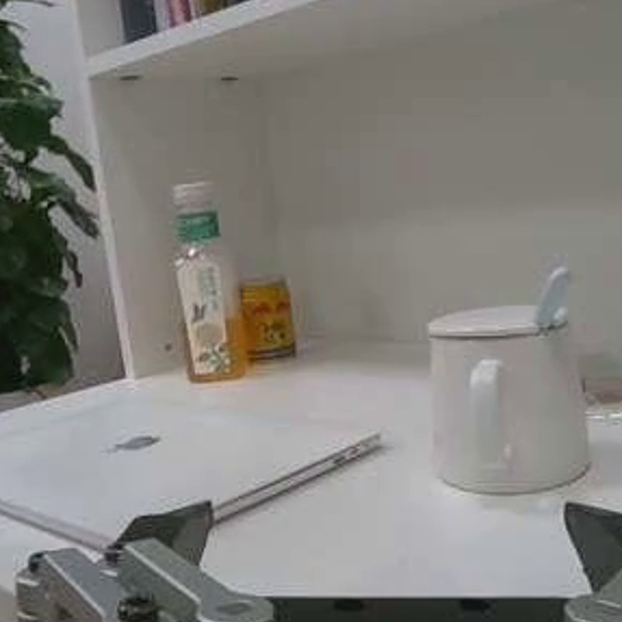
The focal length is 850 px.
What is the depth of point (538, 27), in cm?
77.3
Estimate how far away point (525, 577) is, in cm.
37.3
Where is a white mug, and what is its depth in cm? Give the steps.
Pixel: (506, 386)
Endpoints: (506, 306), (512, 492)
Size in the image = √((512 − 506)² + (492 − 306)²) = 186 px
Physical size ≈ 10.5 cm
Depth = focal length × physical size ÷ size in the image = 850 × 10.5 ÷ 186 = 48.0 cm
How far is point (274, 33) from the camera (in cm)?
75.3
